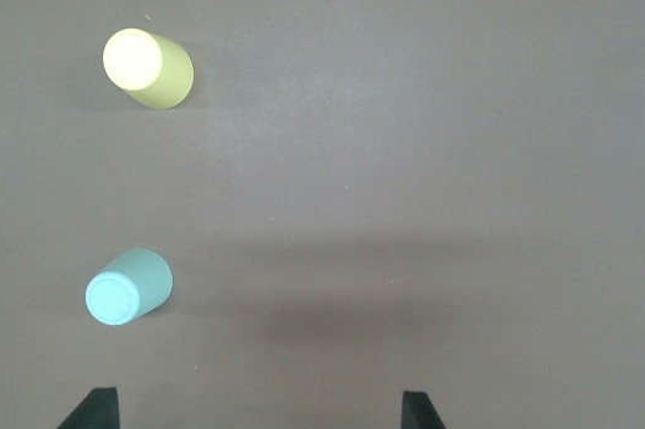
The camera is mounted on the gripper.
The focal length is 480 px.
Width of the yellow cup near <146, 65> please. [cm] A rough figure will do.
The physical width of the yellow cup near <146, 65> comes out to 6 cm.
